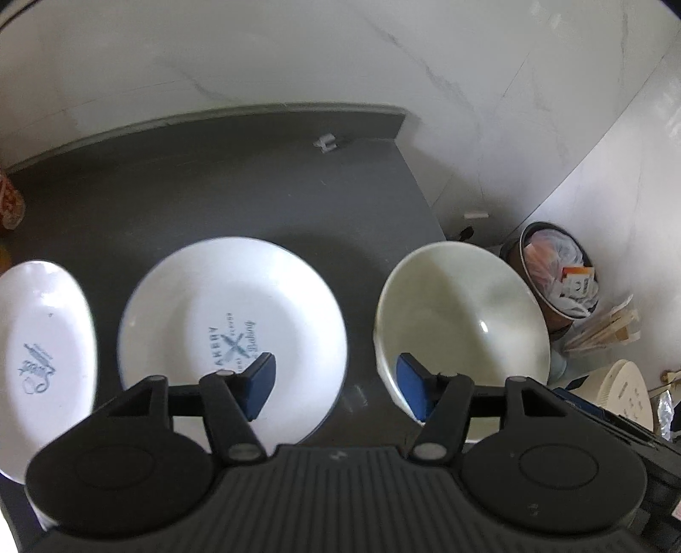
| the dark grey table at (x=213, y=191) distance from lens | 0.309 meters |
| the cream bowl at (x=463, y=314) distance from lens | 0.266 meters |
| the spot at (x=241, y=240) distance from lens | 0.250 meters |
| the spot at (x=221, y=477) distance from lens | 0.050 meters |
